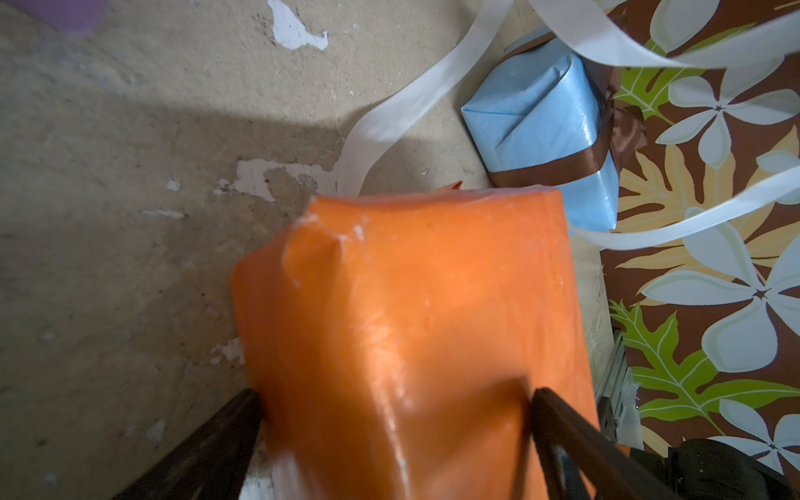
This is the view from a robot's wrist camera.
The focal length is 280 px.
### Which has less clearance from the photo's top edge, the brown ribbon at (621, 123) or the white ribbon at (576, 19)?
the white ribbon

### Suppose the image were accidentally flipped left-to-right. On which side of centre would the white ribbon at (576, 19) then be, left or right?
left

### Seen from the wrist camera, should the robot steer its gripper left or right to approach the white ribbon at (576, 19)?
right

### With y measured upward from the image's bottom edge, which of the white ribbon at (576, 19) or the brown ribbon at (621, 123) comes first when sorting by y ascending?
the brown ribbon

